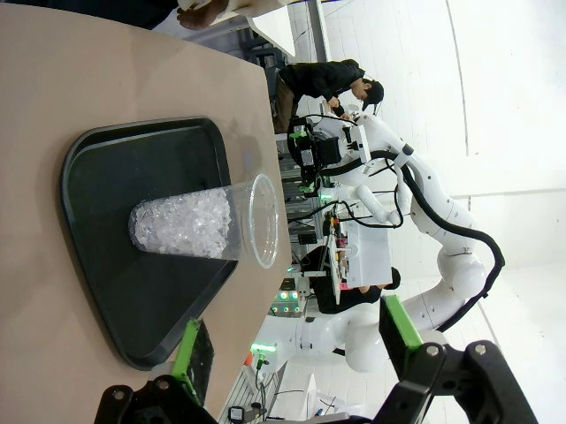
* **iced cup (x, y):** x=199, y=223
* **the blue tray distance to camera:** not found
